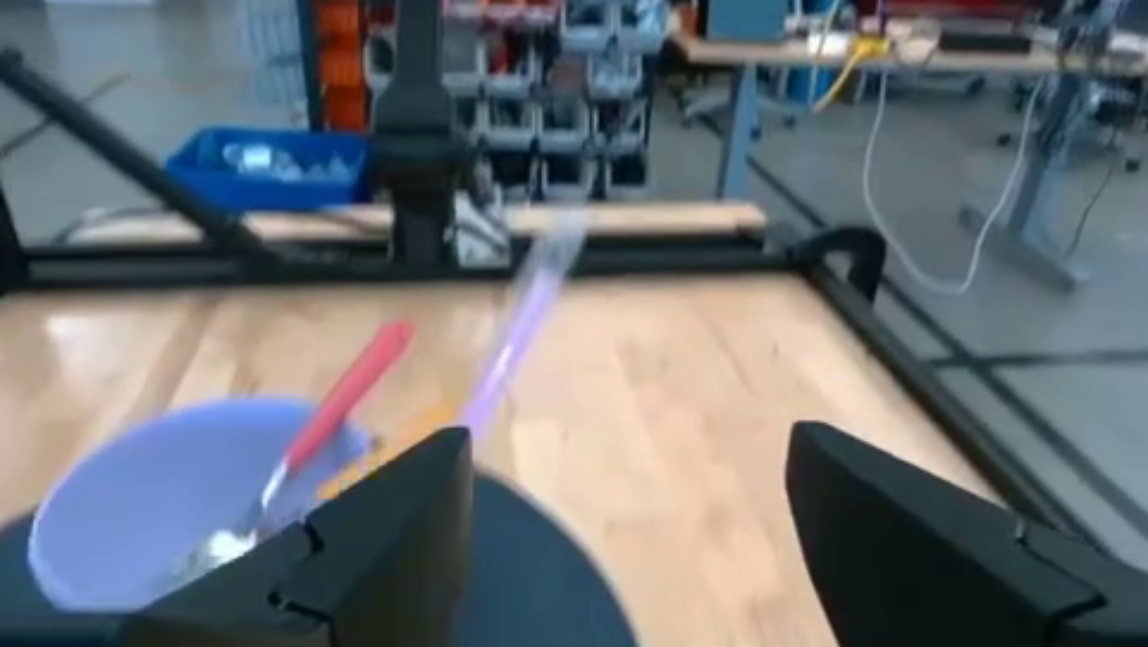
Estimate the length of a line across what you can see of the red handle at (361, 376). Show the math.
Real size ≈ 9.6 cm
Opposite edges: (285, 466), (407, 322)
Size in pixels = sqrt((407 - 285)^2 + (466 - 322)^2) = 189 px
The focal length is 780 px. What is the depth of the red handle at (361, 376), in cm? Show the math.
Depth = focal length * real size / size in pixels = 780 * 9.6 / 189 = 39.6 cm
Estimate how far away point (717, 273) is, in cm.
74.6
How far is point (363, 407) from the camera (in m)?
0.543
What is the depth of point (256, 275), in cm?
68.2
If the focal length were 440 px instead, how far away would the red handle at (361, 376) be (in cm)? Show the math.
Depth = focal length * real size / size in pixels = 440 * 9.6 / 189 = 22.3 cm
